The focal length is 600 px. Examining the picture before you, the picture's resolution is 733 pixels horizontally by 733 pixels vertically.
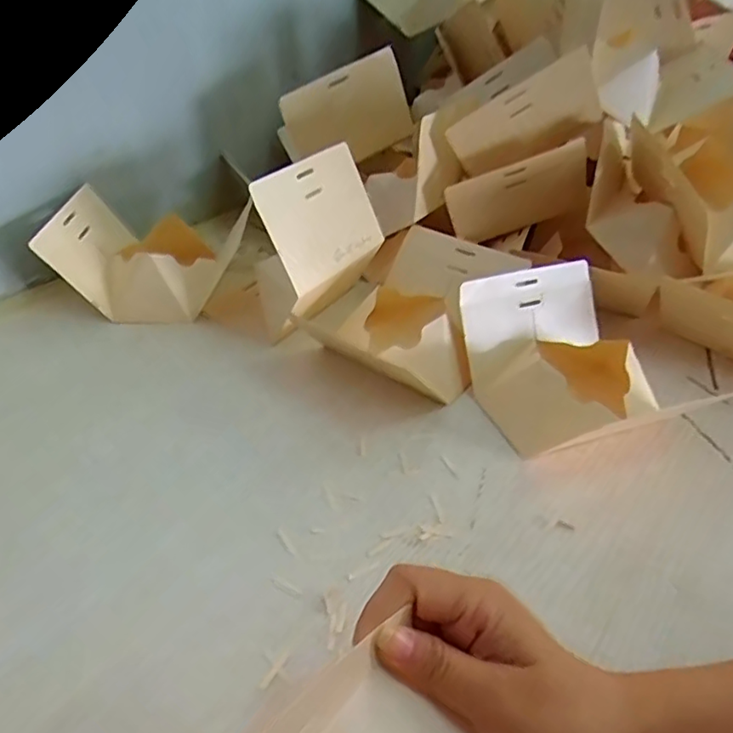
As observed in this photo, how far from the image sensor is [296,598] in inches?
13.40

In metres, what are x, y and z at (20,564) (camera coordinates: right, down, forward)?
(-0.203, 0.116, 0.353)

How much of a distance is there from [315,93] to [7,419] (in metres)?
0.401

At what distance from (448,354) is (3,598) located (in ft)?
1.088

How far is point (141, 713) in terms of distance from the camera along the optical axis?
297mm

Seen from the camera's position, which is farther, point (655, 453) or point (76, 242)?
point (76, 242)

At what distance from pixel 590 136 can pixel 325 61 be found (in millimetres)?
374

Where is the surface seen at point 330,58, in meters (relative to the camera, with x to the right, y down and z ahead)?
(-0.046, -0.390, 0.761)

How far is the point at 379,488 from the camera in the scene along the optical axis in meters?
0.406

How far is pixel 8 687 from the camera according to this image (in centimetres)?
30.5

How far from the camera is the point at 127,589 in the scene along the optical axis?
0.345 meters

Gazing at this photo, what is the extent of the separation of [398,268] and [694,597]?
1.175 ft

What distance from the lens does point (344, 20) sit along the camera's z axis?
0.766m

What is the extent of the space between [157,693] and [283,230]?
31.8 cm

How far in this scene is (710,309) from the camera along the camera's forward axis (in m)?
0.488

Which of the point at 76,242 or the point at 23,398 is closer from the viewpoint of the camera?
the point at 23,398

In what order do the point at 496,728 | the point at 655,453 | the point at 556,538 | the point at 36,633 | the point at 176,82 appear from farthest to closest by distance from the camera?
1. the point at 176,82
2. the point at 655,453
3. the point at 556,538
4. the point at 36,633
5. the point at 496,728

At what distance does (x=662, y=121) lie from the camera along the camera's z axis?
74.8 cm

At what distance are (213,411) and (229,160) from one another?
377 mm

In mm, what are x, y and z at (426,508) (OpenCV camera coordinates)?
(39, 93, 393)

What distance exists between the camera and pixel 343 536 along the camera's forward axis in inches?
14.76

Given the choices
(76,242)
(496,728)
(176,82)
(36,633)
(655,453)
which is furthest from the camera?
(176,82)

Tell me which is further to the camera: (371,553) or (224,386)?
(224,386)
